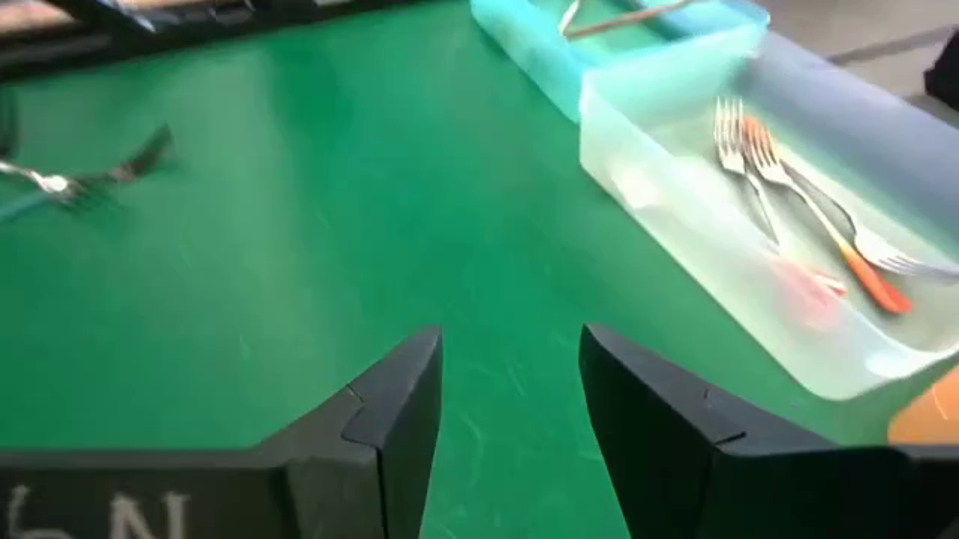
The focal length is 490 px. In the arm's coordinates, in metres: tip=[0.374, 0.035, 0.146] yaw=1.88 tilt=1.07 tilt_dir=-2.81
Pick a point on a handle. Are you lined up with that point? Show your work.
Handle: pixel (893, 301)
Going straight down, the gripper lands at: (512, 519)
Offset right in the picture ≈ 0.238 m
Offset up in the picture ≈ 0.120 m
Picture right, in the arm's axes = (cos(yaw), sin(yaw)) = (cos(1.88), sin(1.88)) = (-0.304, 0.953)
Picture up, in the arm's axes = (-sin(yaw), cos(yaw)) = (-0.953, -0.304)
Move = offset right * picture right + offset up * picture up = 0.238 * (-0.304, 0.953) + 0.120 * (-0.953, -0.304) = (-0.187, 0.190) m
Target = tip + move = (0.374, 0.035) + (-0.187, 0.190) = (0.187, 0.225) m
Distance to move = sqrt((-0.187)^2 + 0.190^2) = 0.267 m
Lined up (within 0.02 m)? 0.267 >= 0.02, so no
